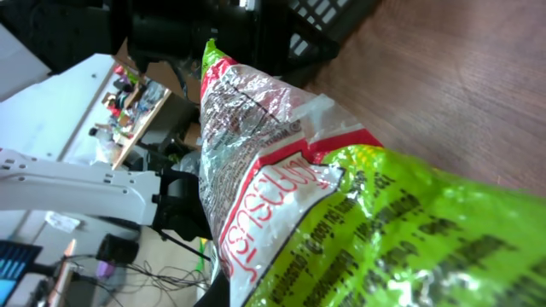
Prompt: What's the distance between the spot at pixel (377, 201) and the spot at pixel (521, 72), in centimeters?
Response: 32.6cm

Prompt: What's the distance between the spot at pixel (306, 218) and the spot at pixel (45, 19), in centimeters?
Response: 26.0cm

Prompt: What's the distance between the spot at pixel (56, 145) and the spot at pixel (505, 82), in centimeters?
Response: 316.1cm

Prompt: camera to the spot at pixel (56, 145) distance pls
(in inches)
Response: 99.8in

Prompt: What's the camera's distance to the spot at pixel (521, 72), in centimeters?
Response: 27.6cm

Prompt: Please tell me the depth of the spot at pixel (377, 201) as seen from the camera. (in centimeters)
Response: 6.2cm

